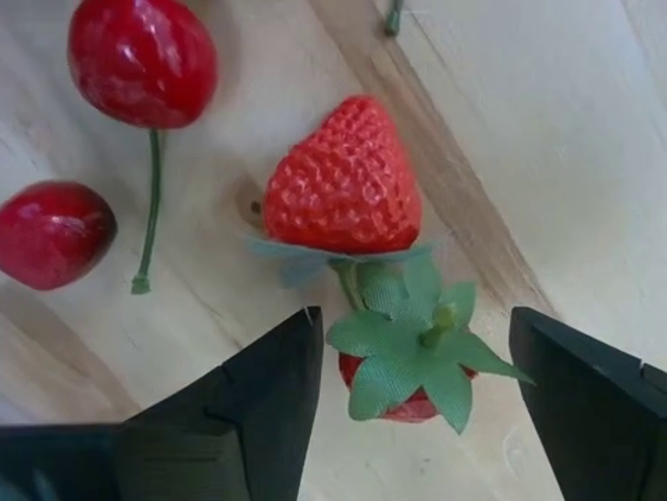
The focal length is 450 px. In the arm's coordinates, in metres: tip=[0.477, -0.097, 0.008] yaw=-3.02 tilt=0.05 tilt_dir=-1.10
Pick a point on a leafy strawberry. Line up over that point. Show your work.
Leafy strawberry: at (409, 369)
Spot straight below the gripper: (429, 328)
Offset right in the image ≈ -0.005 m
Offset up in the image ≈ -0.002 m
Image right, in the arm's axes = (cos(yaw), sin(yaw)) = (cos(-3.02), sin(-3.02)) = (-0.993, -0.121)
Image up, in the arm's axes = (-sin(yaw), cos(yaw)) = (0.121, -0.993)
Move = offset right × image right + offset up × image up = -0.005 × (-0.993, -0.121) + (-0.002) × (0.121, -0.993) = (0.005, 0.003) m
New position = tip + move = (0.477, -0.097) + (0.005, 0.003) = (0.482, -0.094) m
Length of the move = √(0.005² + 0.003²) = 0.006 m
Lined up before moving (within 0.02 m)? 0.006 < 0.02, so yes
